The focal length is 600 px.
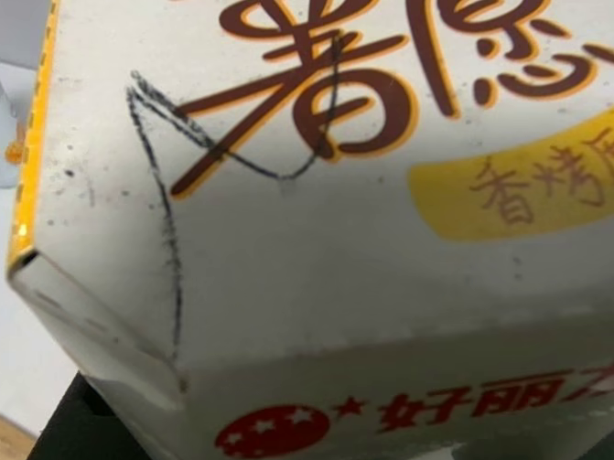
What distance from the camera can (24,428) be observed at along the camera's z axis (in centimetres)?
36.8

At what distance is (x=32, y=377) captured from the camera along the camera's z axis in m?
0.397

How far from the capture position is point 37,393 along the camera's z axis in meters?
0.387

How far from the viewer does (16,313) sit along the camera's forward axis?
439mm
